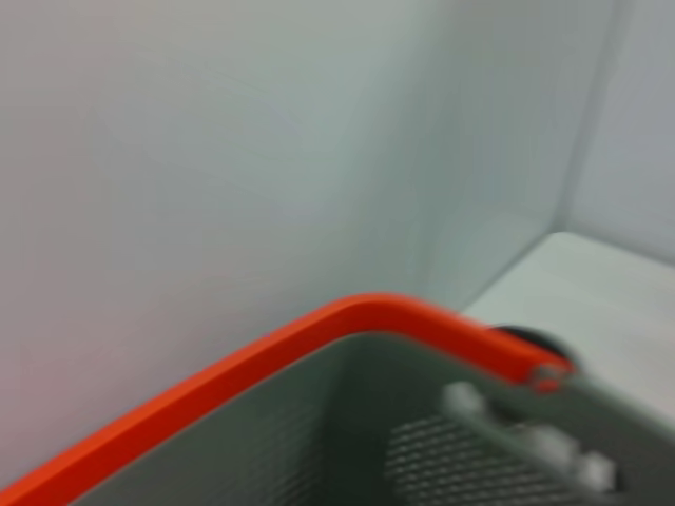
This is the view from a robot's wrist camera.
please estimate depth for point column 170, row 433

roughly 13.9in

Estimate the camera's range to point column 634, row 210.

roughly 30.4in

Of point column 408, row 28 and point column 39, row 458, which one is farther from the camera?

point column 408, row 28

Between point column 408, row 28 and point column 438, row 94, how far is it?

roughly 3.0in

